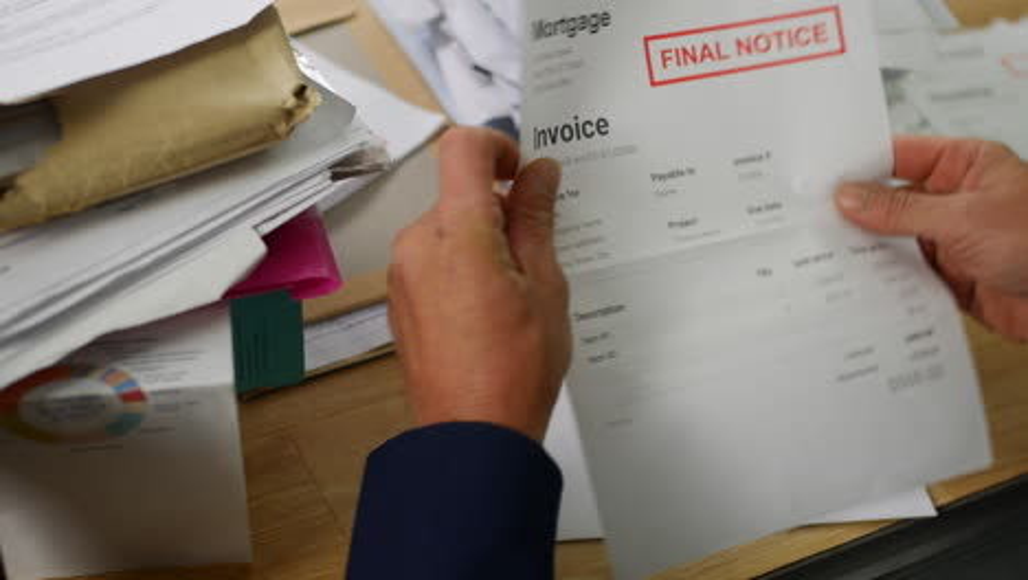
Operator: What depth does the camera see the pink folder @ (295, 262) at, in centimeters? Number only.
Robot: 66.2
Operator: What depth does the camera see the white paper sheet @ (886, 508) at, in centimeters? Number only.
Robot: 71.9
